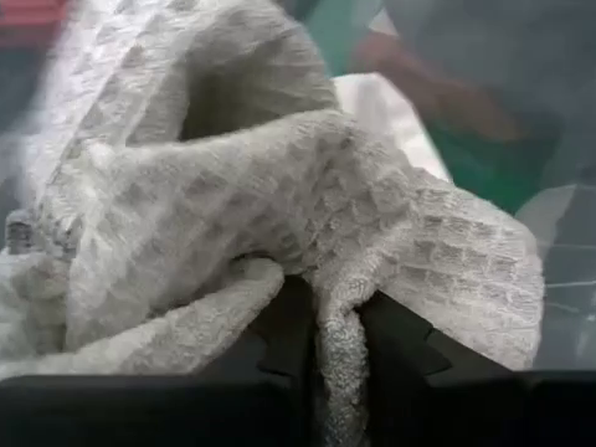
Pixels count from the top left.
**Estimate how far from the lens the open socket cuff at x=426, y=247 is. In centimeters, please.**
Not in the image.

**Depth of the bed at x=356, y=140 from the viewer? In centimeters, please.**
Bed not found.

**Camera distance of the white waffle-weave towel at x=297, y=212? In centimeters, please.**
About 9.2 cm.

